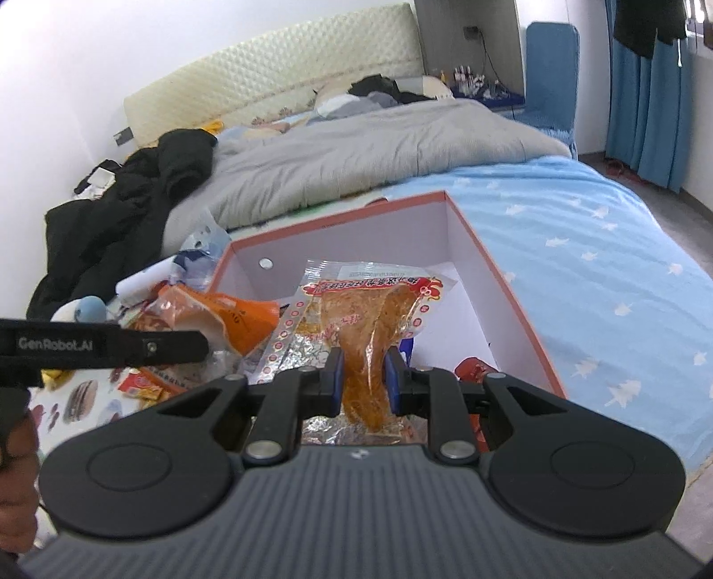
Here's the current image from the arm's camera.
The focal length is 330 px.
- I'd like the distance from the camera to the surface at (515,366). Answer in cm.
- The depth is 26 cm.
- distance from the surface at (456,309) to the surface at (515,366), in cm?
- Around 15 cm, point to point.
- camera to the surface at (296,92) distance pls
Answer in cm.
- Estimated at 163 cm.
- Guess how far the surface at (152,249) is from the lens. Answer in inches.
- 26 in from the camera.
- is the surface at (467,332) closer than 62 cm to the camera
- Yes
